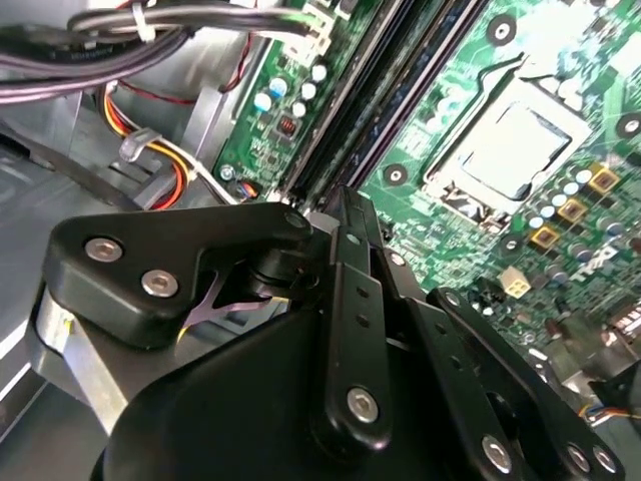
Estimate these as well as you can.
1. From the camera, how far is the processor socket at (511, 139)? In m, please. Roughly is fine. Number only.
0.18
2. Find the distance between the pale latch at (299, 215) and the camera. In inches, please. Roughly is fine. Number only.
5
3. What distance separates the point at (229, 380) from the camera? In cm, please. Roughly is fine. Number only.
7
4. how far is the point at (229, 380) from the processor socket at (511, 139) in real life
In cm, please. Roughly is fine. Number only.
17
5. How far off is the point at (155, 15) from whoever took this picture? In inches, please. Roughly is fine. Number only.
5
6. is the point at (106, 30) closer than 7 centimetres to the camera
No
